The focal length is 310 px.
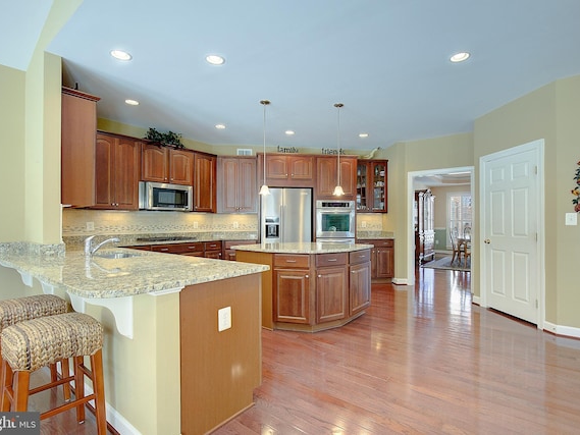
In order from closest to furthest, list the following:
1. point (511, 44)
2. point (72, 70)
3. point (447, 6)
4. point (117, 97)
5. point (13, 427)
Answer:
point (13, 427) → point (447, 6) → point (511, 44) → point (72, 70) → point (117, 97)

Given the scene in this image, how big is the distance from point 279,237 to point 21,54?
12.6ft

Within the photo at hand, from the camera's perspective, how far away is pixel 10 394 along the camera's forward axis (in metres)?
1.48

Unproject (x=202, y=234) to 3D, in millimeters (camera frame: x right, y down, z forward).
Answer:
(-1569, 311, 5569)

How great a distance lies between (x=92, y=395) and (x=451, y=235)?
10.5 meters

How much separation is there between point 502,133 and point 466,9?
2.32 m

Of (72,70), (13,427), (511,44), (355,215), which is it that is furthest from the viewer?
(355,215)

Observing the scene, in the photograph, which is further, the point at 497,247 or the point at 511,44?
the point at 497,247

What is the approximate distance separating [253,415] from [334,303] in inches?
64.3

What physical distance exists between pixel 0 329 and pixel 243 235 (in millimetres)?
3936

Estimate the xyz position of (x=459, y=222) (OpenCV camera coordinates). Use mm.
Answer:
(5690, 172, 10270)

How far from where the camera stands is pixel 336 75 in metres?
3.02

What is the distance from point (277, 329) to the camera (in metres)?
3.32

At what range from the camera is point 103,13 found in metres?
2.12

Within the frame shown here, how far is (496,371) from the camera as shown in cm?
235

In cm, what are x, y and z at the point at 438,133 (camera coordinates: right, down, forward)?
(245, -137, 503)

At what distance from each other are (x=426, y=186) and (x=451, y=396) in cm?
928

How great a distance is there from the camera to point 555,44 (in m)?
2.47

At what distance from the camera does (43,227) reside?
8.51ft

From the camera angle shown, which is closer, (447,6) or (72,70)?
(447,6)

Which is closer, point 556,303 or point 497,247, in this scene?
point 556,303

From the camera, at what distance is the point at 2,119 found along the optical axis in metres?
2.88

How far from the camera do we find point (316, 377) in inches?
90.3
